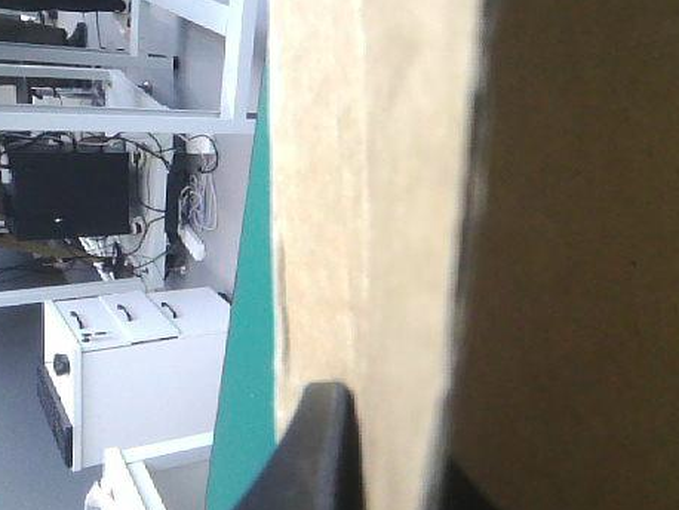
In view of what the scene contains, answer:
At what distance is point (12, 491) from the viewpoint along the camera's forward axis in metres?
2.454

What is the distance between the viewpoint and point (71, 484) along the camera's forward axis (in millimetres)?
2515

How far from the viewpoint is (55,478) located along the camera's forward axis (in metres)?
2.527

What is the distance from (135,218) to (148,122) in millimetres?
1027

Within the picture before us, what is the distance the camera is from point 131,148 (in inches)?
101.77

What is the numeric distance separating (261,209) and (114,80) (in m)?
2.383

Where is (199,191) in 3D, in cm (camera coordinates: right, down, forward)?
(-46.6, -21.1, 244.9)

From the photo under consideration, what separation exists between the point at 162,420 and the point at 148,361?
0.198 m

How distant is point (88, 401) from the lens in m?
2.003

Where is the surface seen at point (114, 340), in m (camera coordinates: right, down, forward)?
(-0.613, 0.233, 2.027)

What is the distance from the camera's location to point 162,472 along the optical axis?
1.213 metres

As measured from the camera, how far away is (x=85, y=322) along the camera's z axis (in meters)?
2.090

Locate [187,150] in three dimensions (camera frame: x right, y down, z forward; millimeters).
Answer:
(-505, -349, 2448)

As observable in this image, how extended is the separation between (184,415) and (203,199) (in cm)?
70.3

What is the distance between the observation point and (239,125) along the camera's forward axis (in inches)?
70.46

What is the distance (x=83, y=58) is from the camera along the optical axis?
2.617 m
